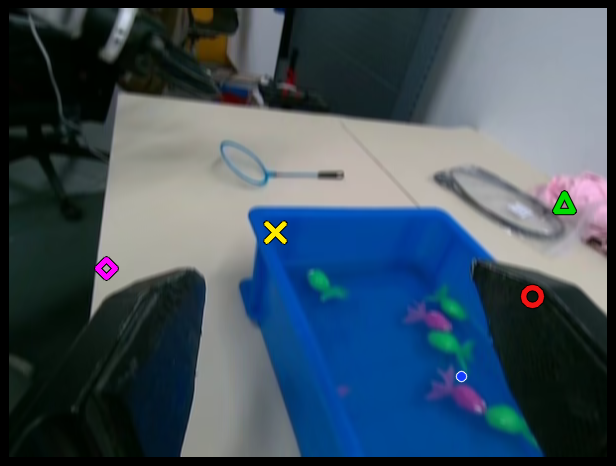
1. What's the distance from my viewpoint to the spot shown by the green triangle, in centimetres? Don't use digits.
sixty-nine centimetres
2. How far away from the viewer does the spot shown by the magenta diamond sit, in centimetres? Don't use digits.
thirty-three centimetres
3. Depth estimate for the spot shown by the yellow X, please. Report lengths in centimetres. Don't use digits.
thirty centimetres
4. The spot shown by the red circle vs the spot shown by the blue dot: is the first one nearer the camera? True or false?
true
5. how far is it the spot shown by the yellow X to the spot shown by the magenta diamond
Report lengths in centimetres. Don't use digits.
fifteen centimetres
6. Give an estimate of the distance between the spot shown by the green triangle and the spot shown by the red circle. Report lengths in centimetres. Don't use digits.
seventy-four centimetres
